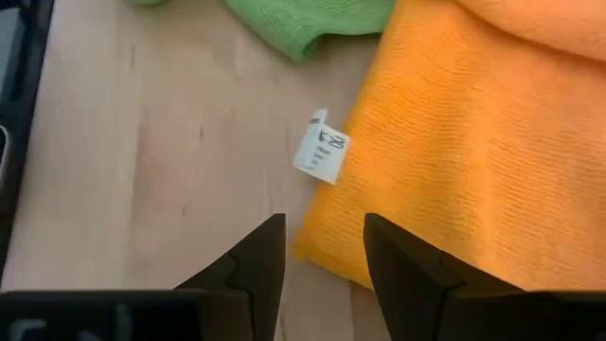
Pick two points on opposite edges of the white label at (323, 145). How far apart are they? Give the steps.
True size ≈ 1.8 cm
Edges: (303, 137), (344, 153)
Apparent size = √((344 − 303)² + (153 − 137)²) = 44 px
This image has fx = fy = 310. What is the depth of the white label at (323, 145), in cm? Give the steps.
Distance from the camera = focal length × true size / apparent size = 310 × 1.8 / 44 = 12.7 cm
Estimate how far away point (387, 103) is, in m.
0.13
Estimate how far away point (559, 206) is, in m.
0.12
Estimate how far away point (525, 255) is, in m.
0.11
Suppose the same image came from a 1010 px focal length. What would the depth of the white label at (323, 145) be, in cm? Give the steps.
Distance from the camera = focal length × true size / apparent size = 1010 × 1.8 / 44 = 41.3 cm
